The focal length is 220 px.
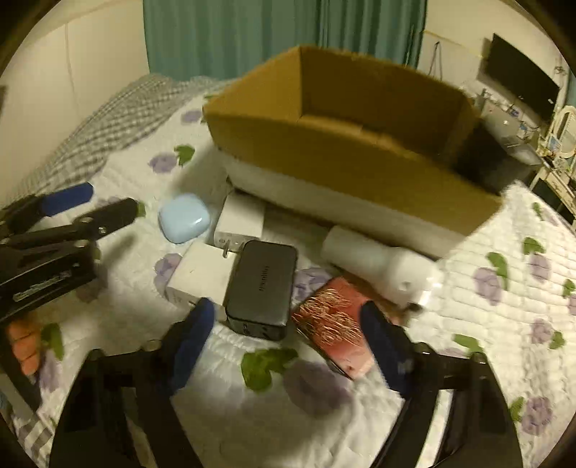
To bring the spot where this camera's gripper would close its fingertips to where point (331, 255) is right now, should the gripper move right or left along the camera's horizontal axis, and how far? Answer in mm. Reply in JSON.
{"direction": "right", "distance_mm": 34}

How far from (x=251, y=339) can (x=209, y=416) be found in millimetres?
63

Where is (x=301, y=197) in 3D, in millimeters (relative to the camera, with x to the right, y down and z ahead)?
(10, -33, 161)

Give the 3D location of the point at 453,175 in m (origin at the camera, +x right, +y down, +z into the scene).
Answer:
(0.087, -0.035, 0.089)

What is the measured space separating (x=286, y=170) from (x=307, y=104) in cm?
19.6

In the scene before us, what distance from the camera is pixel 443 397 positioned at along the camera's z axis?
0.098m

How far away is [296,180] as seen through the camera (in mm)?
148

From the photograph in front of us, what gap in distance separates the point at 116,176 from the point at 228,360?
26.7cm

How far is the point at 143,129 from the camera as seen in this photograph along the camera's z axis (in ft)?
0.928

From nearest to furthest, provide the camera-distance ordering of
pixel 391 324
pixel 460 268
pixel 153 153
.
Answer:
pixel 391 324
pixel 460 268
pixel 153 153

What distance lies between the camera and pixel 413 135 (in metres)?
0.238

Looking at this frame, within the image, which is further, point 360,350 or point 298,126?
point 360,350

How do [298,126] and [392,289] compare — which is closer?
[298,126]

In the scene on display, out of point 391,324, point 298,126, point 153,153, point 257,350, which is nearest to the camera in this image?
point 391,324

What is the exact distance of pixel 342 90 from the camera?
0.762 ft

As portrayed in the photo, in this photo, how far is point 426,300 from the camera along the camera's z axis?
0.133 m

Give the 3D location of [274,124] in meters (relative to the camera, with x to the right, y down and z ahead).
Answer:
(-0.007, -0.068, 0.116)

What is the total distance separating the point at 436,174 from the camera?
95 mm

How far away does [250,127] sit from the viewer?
0.124 meters

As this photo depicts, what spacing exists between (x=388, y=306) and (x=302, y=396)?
0.093 meters

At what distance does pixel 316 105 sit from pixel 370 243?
0.221 meters

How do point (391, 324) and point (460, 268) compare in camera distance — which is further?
point (460, 268)

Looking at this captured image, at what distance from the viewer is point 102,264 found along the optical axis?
0.502 ft

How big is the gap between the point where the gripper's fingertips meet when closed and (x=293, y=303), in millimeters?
38

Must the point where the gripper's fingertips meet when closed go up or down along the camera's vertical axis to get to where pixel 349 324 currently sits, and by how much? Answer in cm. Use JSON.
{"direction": "down", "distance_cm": 2.4}

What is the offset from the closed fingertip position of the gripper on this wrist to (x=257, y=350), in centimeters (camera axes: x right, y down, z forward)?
(-2.1, 3.6, 0.6)

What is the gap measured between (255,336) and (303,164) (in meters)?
0.119
